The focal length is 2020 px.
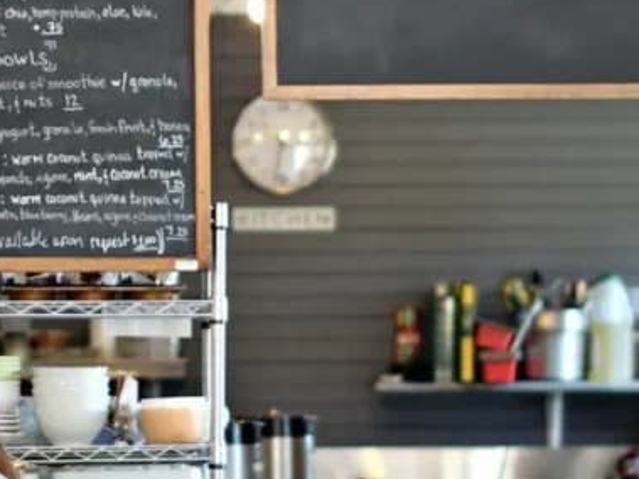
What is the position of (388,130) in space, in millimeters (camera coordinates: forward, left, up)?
(8719, -295, 467)

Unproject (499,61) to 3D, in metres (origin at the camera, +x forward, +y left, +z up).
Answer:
(4.33, -0.38, 0.38)

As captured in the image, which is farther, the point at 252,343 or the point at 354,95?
the point at 252,343

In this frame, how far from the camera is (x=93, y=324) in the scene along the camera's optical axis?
8.47 meters

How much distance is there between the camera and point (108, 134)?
4334 mm

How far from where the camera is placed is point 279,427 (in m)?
7.31

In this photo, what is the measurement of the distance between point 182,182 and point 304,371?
4427 millimetres

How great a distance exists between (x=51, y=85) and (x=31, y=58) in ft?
0.24

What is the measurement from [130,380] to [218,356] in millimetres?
234

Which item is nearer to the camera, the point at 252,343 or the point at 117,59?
the point at 117,59

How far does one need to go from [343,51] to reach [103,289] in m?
0.81

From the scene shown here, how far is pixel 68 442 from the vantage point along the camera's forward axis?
4574 millimetres

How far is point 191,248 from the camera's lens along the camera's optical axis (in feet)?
14.3

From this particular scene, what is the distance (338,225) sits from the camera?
8.70 metres

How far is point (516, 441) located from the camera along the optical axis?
8.77 m

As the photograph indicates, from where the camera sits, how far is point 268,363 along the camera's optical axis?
343 inches

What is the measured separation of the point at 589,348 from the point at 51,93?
464 centimetres

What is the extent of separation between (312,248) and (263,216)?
0.83 ft

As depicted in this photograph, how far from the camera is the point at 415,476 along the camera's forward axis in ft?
28.0

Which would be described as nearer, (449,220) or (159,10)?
(159,10)

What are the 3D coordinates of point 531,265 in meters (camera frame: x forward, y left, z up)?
(8.72, -0.90, -0.11)
